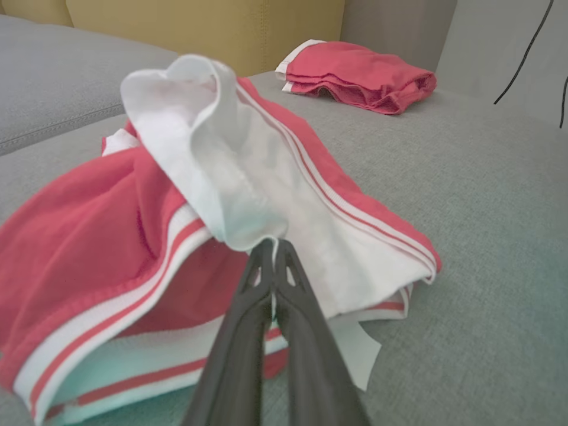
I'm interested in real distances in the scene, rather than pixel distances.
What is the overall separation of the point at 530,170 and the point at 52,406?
1.212 ft

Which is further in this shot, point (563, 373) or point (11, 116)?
point (11, 116)

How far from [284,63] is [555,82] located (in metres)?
0.671

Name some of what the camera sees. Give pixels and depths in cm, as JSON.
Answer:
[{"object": "garment", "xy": [130, 236], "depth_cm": 10.2}]

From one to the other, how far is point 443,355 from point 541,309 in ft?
0.248

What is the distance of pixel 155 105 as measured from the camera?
108mm

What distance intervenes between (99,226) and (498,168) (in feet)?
0.998

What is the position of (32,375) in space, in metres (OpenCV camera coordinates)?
(-0.081, 0.052, 0.084)

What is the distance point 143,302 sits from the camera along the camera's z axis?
0.092 m

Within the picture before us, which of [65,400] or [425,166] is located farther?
[425,166]

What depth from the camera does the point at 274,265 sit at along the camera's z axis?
0.088m

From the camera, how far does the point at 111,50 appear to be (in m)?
0.623

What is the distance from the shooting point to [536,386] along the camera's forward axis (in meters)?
0.125

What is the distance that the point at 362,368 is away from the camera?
0.385 ft

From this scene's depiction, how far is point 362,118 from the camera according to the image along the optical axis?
12.04 inches

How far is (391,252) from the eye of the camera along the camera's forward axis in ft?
0.444

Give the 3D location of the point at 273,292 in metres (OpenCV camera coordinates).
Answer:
(-0.003, 0.022, 0.079)
